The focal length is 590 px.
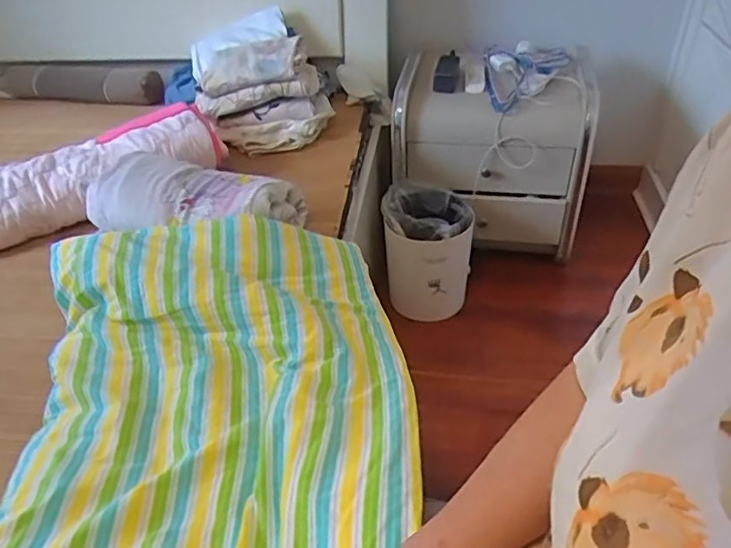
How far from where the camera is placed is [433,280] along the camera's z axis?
139.9 centimetres

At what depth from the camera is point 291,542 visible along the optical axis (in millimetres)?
556

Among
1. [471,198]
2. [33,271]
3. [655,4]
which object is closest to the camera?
[33,271]

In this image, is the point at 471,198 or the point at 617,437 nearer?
the point at 617,437

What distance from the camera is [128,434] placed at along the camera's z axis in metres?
0.70

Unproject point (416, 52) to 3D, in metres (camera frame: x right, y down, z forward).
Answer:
(0.147, -0.638, 1.703)

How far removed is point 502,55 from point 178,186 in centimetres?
104.3

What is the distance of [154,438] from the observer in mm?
702

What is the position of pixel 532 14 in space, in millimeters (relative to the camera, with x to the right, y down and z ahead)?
(471, -735, 1680)

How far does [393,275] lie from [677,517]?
1.21 metres

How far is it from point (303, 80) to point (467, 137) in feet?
1.41

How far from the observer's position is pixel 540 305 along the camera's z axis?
1526mm

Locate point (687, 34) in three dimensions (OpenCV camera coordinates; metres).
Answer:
(0.889, -0.664, 1.656)

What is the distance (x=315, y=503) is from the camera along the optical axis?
572mm

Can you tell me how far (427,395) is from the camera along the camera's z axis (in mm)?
1279

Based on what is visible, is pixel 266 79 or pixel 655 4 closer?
pixel 266 79

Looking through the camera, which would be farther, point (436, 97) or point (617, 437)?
point (436, 97)

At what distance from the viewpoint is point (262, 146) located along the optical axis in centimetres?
142.1

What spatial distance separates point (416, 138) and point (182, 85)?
0.67 m

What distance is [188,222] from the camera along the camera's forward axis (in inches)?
38.05

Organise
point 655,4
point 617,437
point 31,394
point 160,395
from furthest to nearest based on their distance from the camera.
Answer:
1. point 655,4
2. point 31,394
3. point 160,395
4. point 617,437

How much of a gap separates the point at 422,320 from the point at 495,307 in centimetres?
19.2

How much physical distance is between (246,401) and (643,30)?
1551 millimetres
